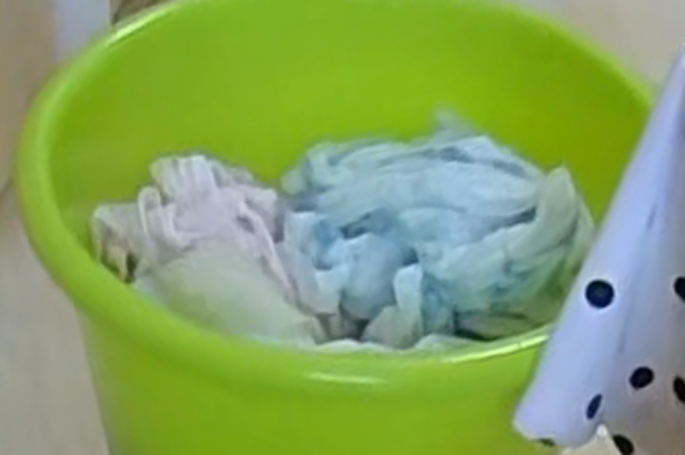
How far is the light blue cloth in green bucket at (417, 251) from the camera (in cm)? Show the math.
Opposite edges: (280, 235), (592, 235)
Real size ≈ 16.3 cm
Apparent size = 592 - 280 = 312 px
Focal length ≈ 1340 px
Depth = focal length * real size / apparent size = 1340 * 16.3 / 312 = 70.0 cm
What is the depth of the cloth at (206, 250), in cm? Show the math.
Opposite edges: (89, 234), (321, 326)
Real size ≈ 13.1 cm
Apparent size = sqrt((321 - 89)^2 + (326 - 234)^2) = 250 px
Depth = focal length * real size / apparent size = 1340 * 13.1 / 250 = 70.2 cm
